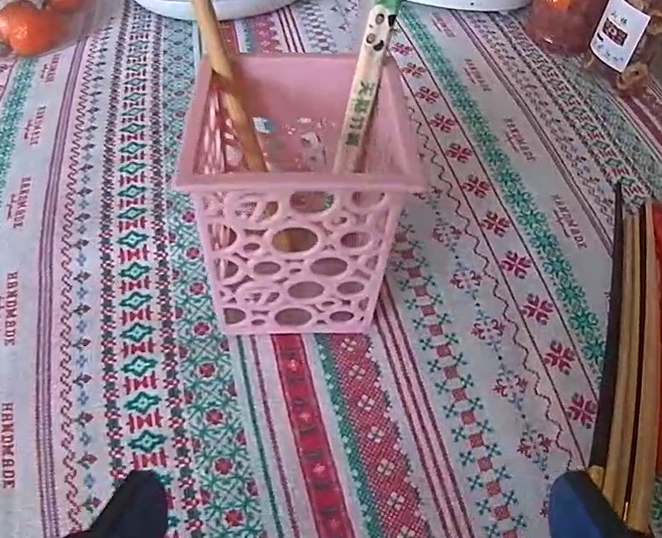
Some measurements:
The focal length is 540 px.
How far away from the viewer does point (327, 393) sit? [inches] 9.0 in
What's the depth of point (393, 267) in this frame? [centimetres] 27.0 cm
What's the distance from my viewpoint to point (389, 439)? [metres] 0.217 m
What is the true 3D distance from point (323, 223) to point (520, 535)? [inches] 5.8 in
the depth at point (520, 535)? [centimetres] 19.3 cm
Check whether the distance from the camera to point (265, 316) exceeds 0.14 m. yes
